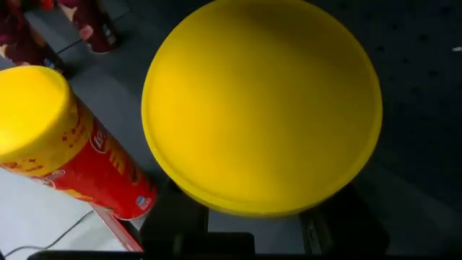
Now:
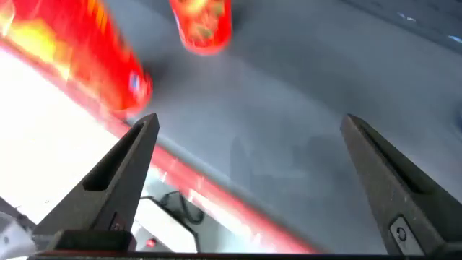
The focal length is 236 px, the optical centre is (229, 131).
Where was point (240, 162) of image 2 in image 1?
out of view
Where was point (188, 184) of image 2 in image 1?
out of view
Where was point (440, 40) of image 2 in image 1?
[429, 188]
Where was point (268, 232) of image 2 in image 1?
out of view
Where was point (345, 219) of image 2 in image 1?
out of view
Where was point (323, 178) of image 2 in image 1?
out of view
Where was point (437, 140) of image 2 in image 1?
out of view
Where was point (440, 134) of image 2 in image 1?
out of view
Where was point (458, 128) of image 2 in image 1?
out of view
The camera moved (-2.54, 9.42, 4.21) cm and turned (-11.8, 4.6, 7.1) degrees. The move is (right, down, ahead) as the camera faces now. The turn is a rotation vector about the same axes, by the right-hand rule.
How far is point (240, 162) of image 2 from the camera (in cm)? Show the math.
Match in image 1: out of view, so can't triangulate
Depth by eye ≈ 25.2 cm
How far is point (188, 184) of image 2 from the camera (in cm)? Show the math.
Match in image 1: out of view, so can't triangulate
Depth by eye ≈ 25.9 cm
